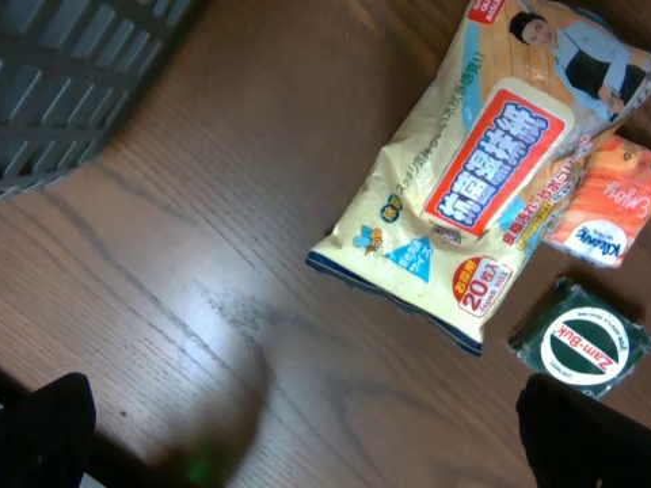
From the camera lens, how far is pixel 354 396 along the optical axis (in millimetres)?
338

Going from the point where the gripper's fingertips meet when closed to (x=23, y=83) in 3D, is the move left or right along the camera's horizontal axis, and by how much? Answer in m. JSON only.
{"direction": "left", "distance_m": 0.115}

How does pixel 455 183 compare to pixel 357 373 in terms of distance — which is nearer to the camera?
pixel 455 183

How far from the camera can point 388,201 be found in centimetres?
27.9

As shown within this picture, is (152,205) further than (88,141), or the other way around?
(152,205)

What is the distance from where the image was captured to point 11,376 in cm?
34.5

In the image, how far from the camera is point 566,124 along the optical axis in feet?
0.829

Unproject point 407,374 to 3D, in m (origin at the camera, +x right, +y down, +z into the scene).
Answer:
(0.061, 0.098, 0.334)

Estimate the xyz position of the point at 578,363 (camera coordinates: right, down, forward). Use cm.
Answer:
(16.8, 8.0, 30.1)

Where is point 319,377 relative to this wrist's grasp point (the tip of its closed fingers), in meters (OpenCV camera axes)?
(0.001, 0.068, 0.242)

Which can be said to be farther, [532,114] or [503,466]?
[503,466]

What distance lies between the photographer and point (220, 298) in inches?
12.92

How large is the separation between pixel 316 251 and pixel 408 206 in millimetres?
65

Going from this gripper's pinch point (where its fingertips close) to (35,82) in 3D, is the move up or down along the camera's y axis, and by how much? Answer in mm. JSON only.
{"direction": "up", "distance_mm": 101}

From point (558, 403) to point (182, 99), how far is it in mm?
294

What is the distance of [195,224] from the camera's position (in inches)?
12.55

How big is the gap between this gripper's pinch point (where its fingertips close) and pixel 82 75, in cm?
19.4

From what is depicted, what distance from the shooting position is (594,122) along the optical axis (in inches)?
9.97

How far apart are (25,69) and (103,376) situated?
0.830 ft

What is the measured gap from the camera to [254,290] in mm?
326

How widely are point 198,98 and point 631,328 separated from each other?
329mm

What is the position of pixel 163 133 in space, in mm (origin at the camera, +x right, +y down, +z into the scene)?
(-116, -79, 308)

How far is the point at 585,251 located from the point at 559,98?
9.9 cm

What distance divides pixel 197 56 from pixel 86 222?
5.82 inches

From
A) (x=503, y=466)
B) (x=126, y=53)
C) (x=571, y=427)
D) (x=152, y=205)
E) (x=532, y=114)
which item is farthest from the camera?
(x=503, y=466)

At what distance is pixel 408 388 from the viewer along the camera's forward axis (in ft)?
1.102

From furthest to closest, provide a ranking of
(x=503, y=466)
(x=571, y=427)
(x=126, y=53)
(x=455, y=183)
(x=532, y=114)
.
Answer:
(x=503, y=466)
(x=455, y=183)
(x=532, y=114)
(x=126, y=53)
(x=571, y=427)
